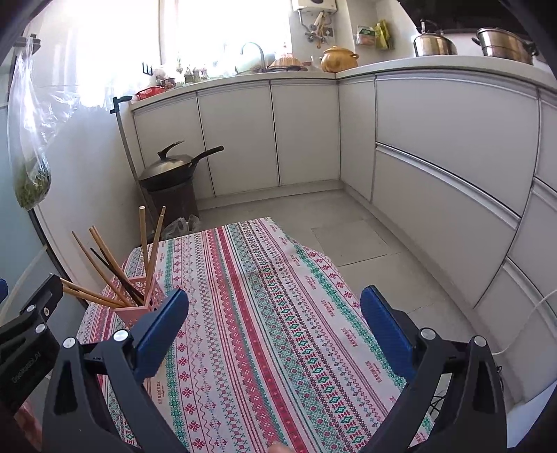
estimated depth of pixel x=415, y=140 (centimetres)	59.6
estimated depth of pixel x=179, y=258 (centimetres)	49.7
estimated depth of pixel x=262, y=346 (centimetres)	30.0
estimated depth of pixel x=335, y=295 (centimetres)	37.3
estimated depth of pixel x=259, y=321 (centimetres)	34.2
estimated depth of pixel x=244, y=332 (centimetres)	32.5
